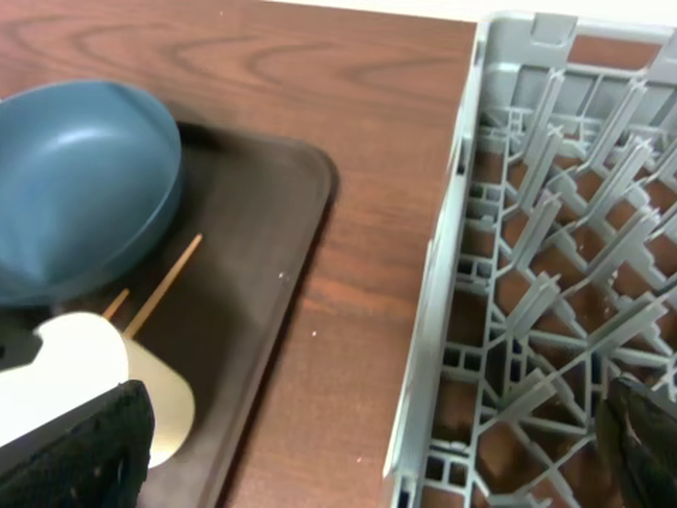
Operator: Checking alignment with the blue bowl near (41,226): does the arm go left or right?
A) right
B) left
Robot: B
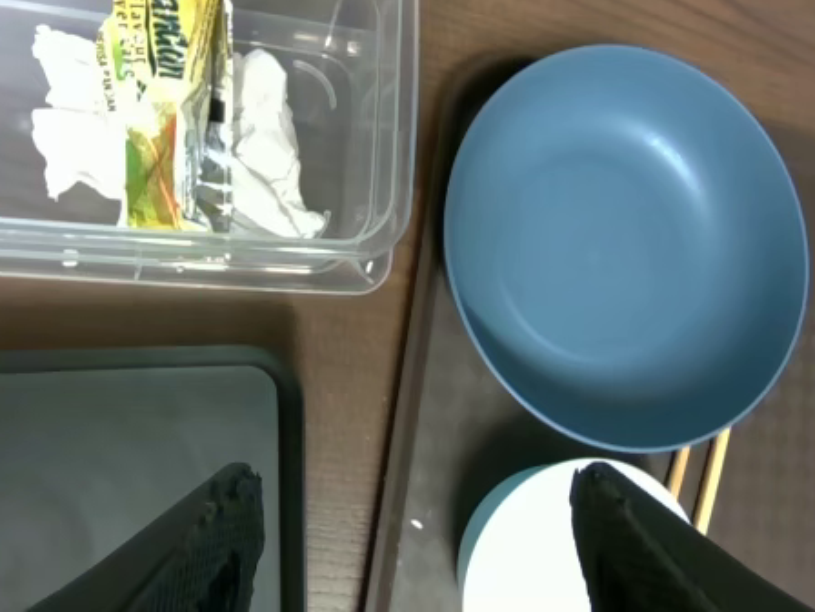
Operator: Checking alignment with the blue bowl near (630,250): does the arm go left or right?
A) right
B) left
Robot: A
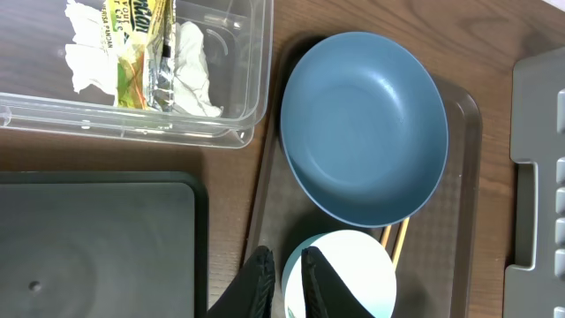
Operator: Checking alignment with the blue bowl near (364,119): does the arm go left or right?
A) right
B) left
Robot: A
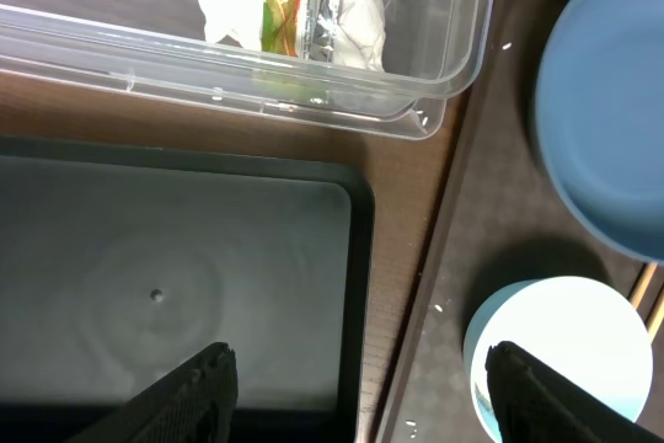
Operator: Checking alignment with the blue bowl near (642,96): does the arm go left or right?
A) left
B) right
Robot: B
